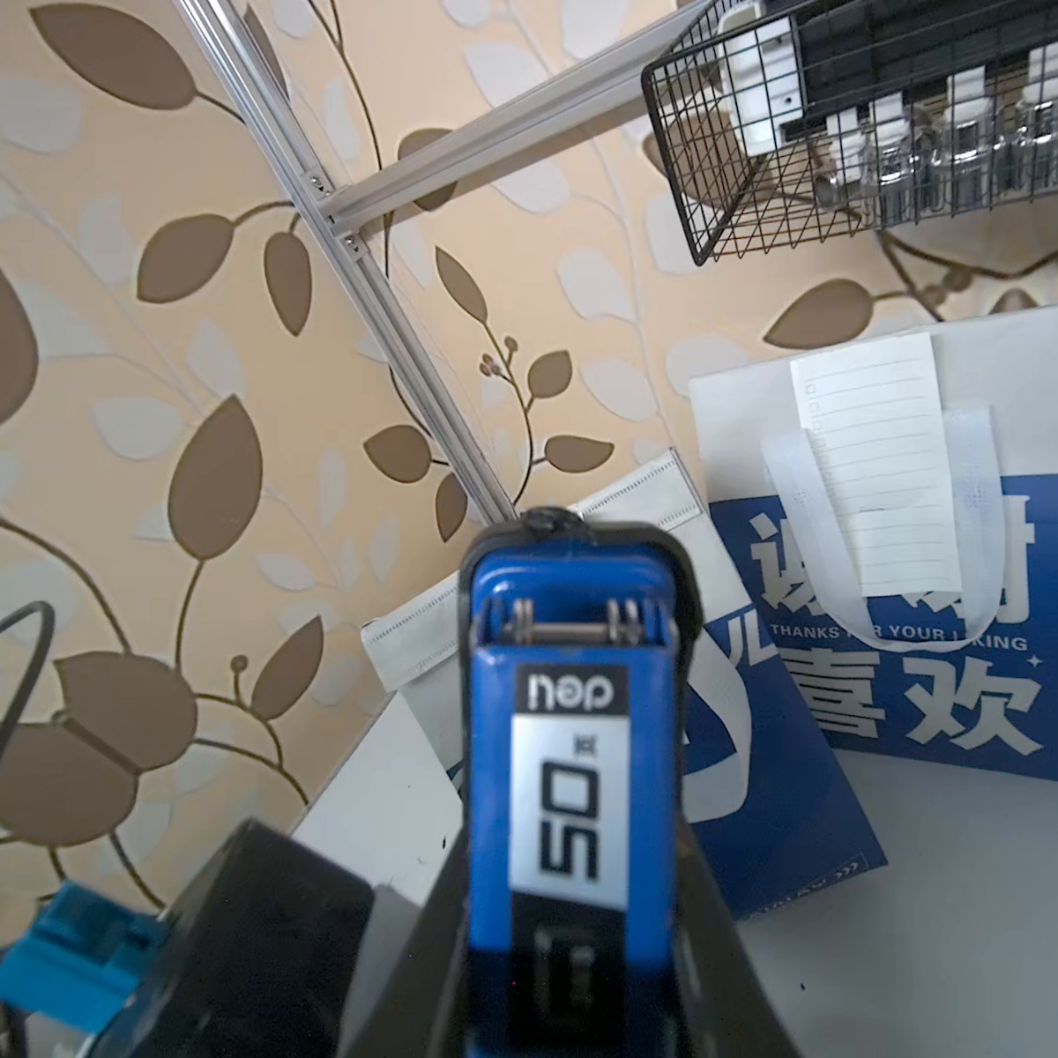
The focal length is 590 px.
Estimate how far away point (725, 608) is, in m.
0.309
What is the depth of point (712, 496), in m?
0.384
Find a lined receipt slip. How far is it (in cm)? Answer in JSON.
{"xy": [866, 391], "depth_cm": 32.7}
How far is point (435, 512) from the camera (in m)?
0.822
